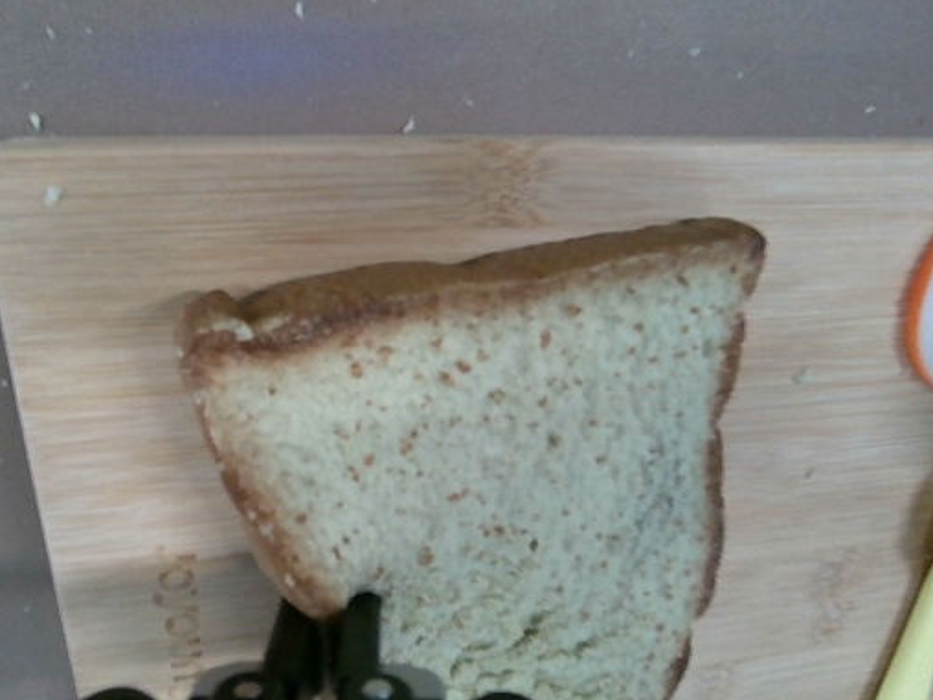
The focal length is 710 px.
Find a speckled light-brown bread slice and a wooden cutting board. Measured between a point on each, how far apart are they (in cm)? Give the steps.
Speckled light-brown bread slice: pixel (476, 441), depth ≈ 13.4 cm
Wooden cutting board: pixel (101, 228), depth ≈ 13.0 cm
Difference in the image plane ≈ 8.0 cm
Depth difference = 13.4 − 13.0 = 0.4 cm
Straight-line distance = √(difference in the image plane² + depth difference²) = √(8.0² + 0.4²) = 8.0 cm
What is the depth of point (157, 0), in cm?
13.0
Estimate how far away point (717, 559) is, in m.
0.162
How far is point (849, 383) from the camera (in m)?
0.180
